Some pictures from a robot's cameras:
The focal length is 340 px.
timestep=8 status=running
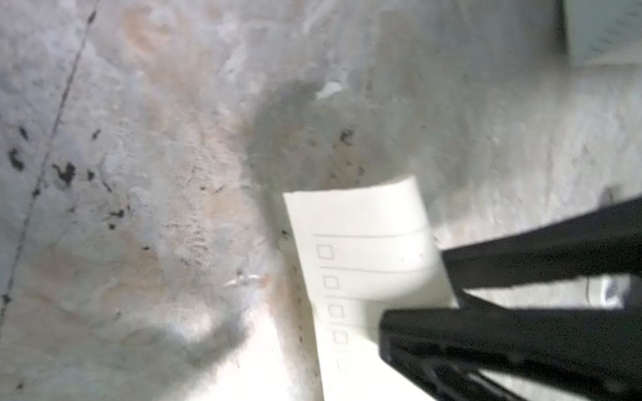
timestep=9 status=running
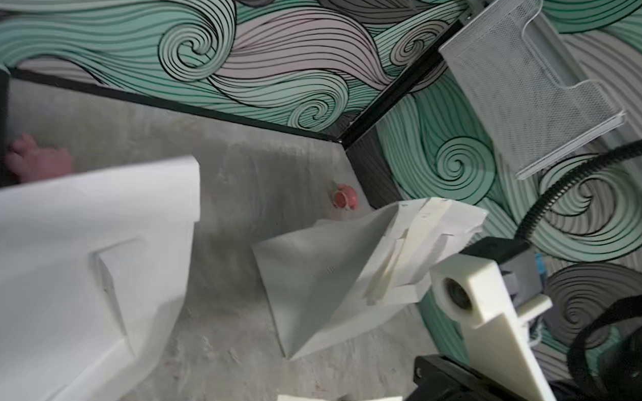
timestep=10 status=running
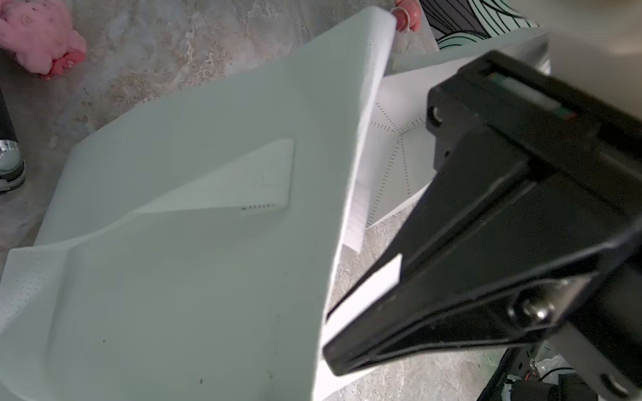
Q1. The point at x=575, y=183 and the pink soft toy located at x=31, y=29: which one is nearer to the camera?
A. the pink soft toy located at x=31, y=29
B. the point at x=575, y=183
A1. B

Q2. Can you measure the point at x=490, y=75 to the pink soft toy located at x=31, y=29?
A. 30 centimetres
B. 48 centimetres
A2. A

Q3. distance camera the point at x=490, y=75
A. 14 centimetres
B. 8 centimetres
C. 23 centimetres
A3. A

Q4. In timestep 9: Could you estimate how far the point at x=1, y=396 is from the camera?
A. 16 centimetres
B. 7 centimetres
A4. A

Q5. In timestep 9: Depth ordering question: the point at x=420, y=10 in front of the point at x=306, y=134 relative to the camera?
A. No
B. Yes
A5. B

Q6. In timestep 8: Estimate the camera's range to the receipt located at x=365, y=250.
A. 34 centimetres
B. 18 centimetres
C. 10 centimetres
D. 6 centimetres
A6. C

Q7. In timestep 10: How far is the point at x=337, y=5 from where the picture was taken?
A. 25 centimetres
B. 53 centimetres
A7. B

